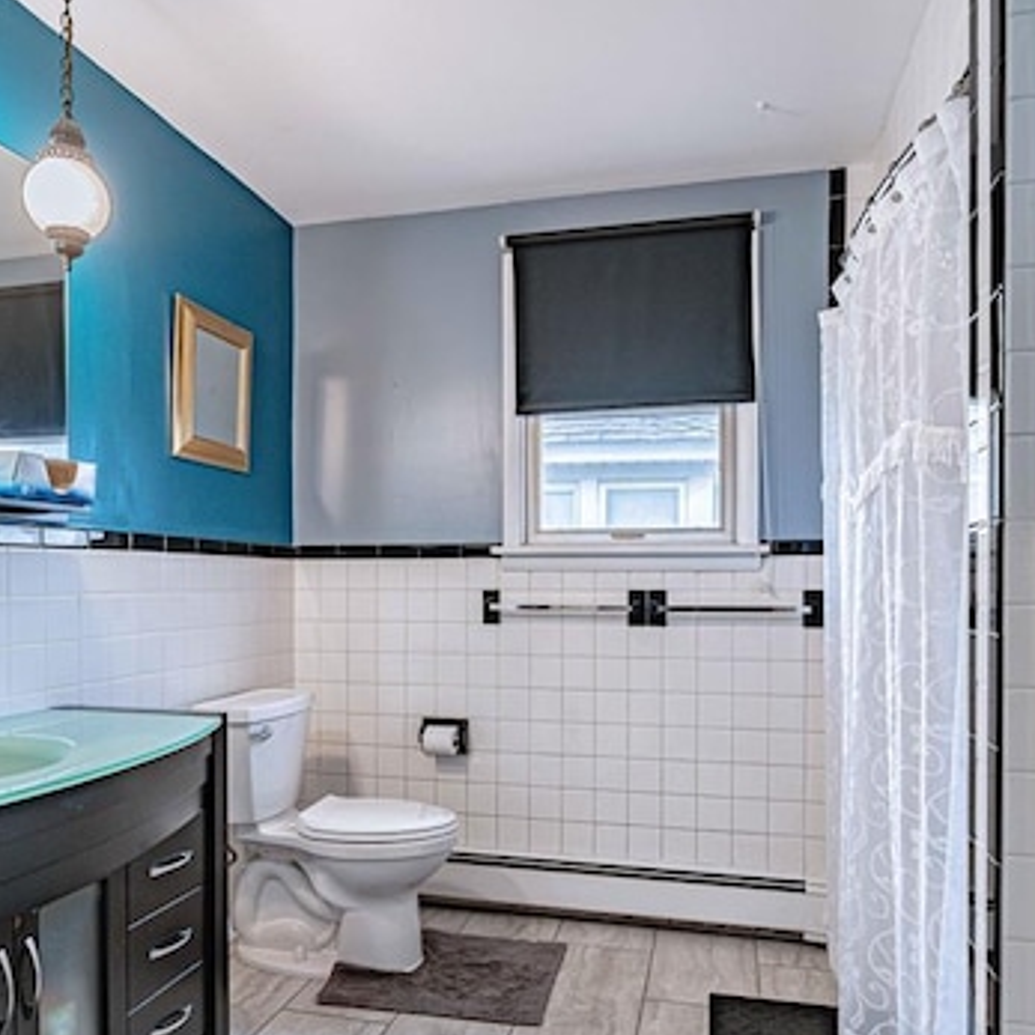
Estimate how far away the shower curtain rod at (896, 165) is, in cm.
156.1
